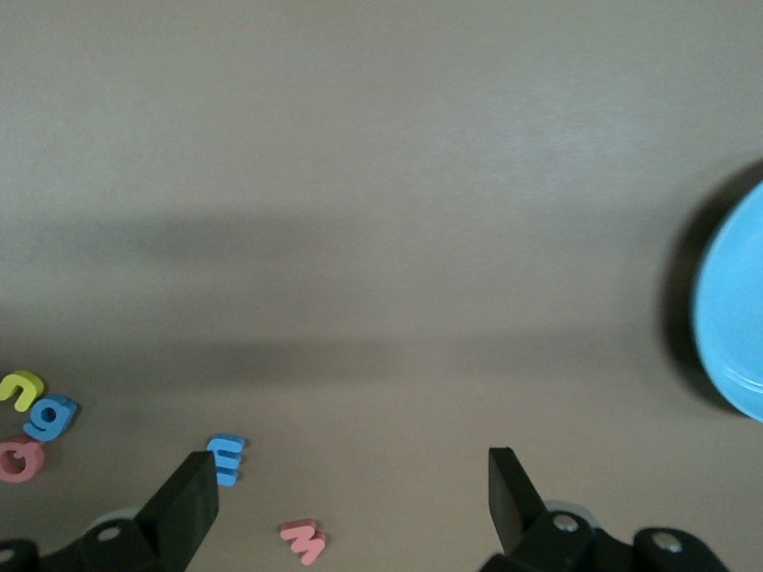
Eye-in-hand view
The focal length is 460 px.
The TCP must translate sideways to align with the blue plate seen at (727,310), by 0.254 metres to the right.
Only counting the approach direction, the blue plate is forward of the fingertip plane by 0.159 metres.
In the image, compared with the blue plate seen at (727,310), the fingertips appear lower.
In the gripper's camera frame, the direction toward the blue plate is up.
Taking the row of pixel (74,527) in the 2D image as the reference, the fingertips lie above it.
